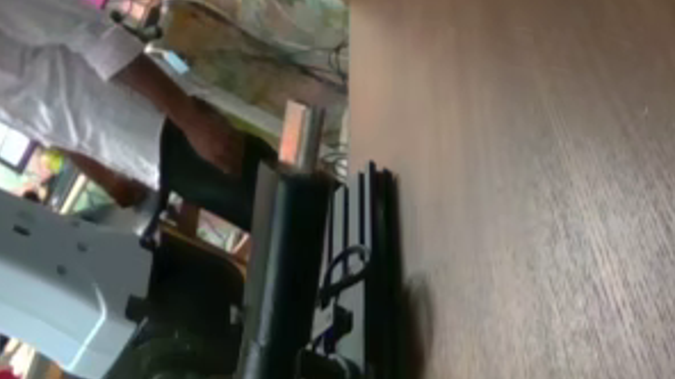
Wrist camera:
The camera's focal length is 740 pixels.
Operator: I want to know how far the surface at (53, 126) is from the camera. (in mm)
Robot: 1328 millimetres
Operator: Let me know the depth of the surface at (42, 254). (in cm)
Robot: 34.0 centimetres
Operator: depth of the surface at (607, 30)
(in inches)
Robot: 17.1 inches
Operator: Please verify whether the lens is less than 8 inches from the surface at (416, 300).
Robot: nope
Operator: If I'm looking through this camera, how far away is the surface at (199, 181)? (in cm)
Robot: 136.6 centimetres
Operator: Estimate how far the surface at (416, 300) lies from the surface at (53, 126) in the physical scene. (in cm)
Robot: 104.3 centimetres
